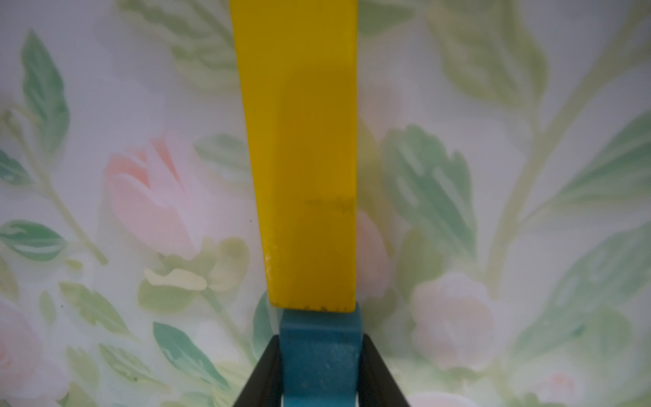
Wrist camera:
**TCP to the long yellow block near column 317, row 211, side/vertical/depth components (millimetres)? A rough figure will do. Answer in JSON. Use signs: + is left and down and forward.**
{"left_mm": 2, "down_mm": -57, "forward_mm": -3}

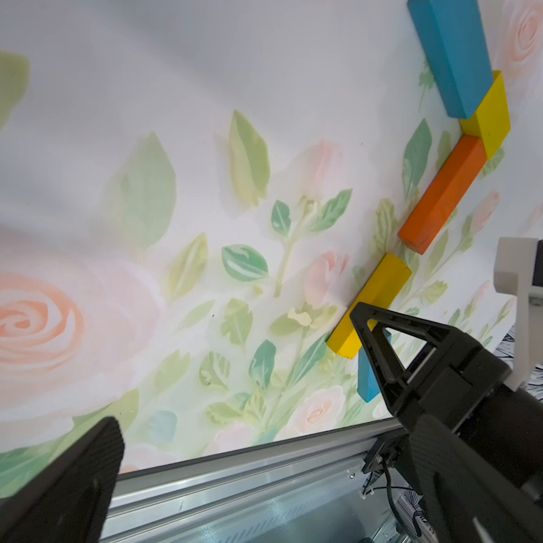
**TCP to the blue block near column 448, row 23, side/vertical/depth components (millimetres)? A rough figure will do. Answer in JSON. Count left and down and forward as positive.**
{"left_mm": -95, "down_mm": -122, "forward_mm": 138}

